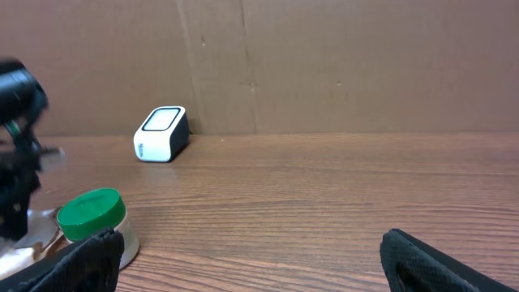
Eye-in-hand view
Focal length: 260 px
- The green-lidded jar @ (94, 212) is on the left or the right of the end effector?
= left
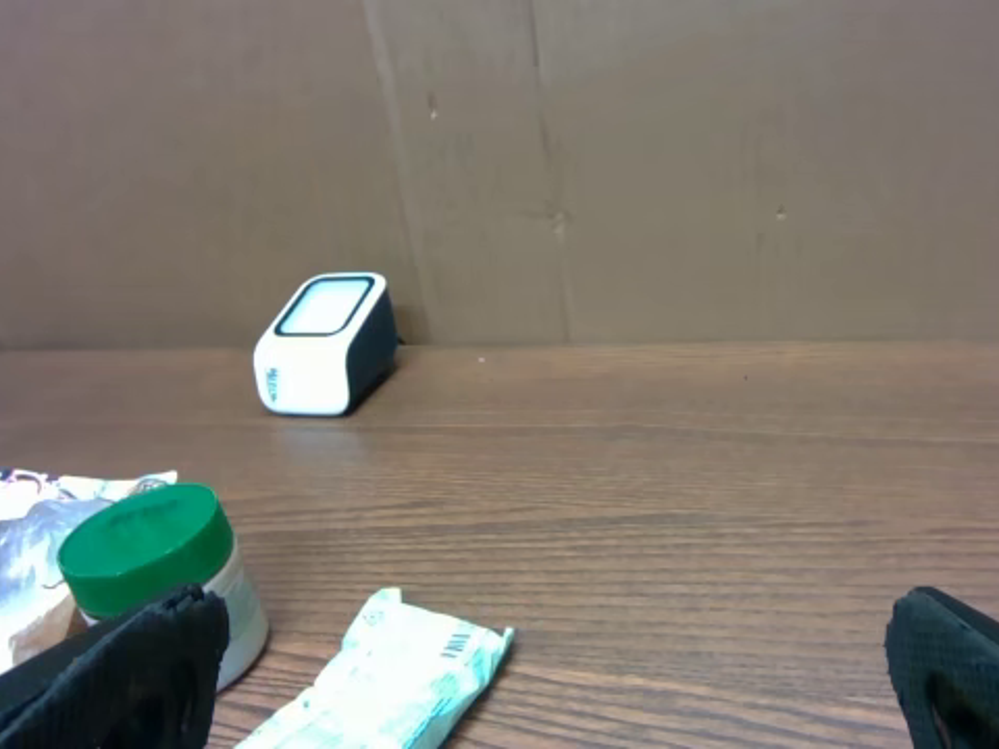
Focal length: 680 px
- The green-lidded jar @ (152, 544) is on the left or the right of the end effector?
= left
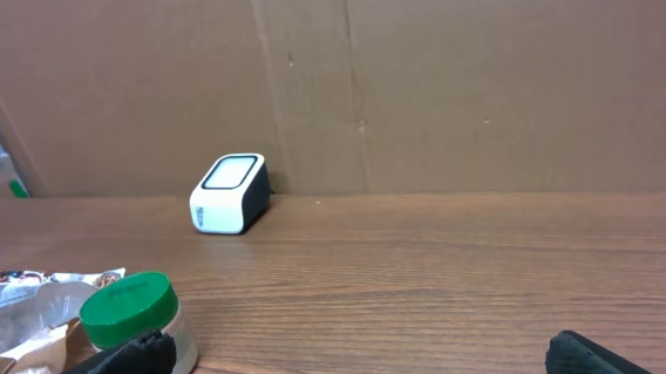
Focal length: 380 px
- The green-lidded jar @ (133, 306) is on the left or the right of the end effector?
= left
